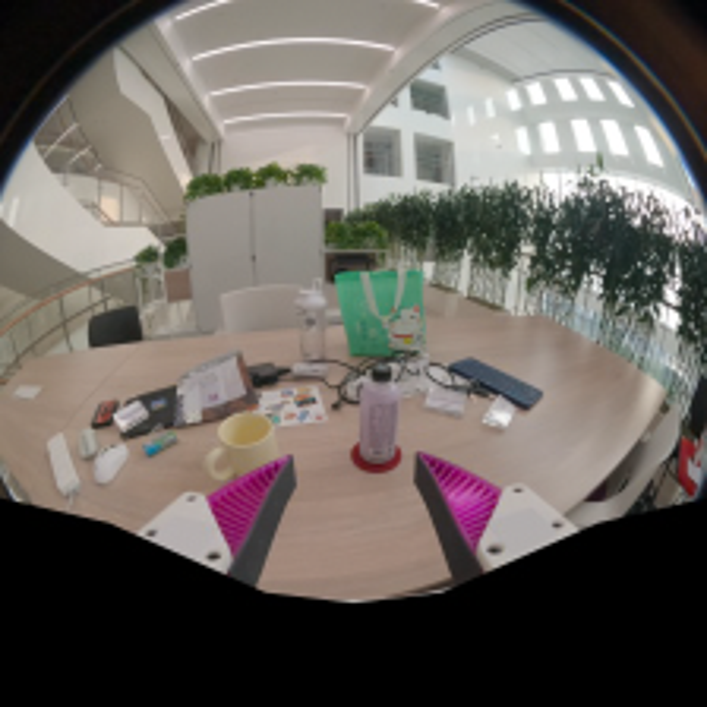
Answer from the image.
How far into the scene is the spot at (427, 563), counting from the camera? Roughly 25.9 centimeters.
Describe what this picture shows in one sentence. A two-fingered gripper with magenta inner pads faces a cluttered table holding a pale yellow mug, bottles, a green bag, cables and papers, in a bright atrium with plants.
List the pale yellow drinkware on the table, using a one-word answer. mug
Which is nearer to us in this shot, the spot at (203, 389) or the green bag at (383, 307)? The spot at (203, 389).
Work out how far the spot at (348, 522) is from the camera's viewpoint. Roughly 33.0 centimeters.
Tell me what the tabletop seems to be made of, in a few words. light wood or wood laminate
